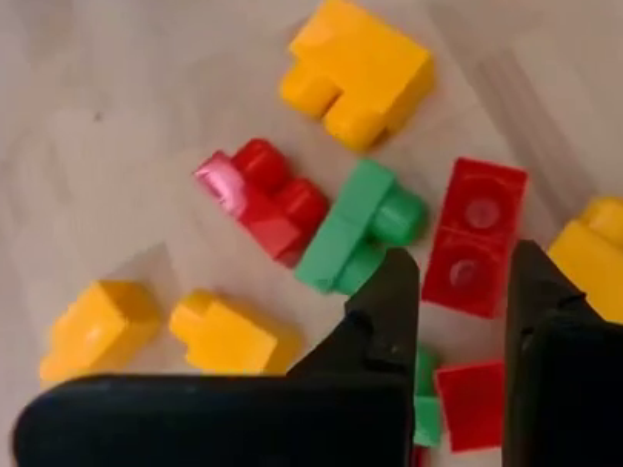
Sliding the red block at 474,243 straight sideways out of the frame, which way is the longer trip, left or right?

Left

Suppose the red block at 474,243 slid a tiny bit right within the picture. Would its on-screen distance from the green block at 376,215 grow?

Yes

